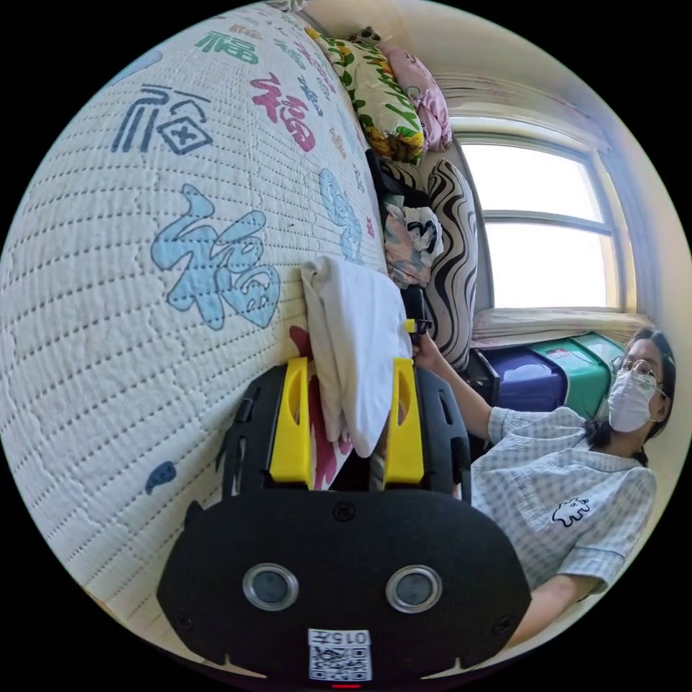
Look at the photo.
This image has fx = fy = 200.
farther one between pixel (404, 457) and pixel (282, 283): pixel (282, 283)
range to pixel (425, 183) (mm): 732
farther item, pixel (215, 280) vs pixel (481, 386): pixel (481, 386)
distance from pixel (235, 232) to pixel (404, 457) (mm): 138
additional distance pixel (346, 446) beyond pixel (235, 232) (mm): 135
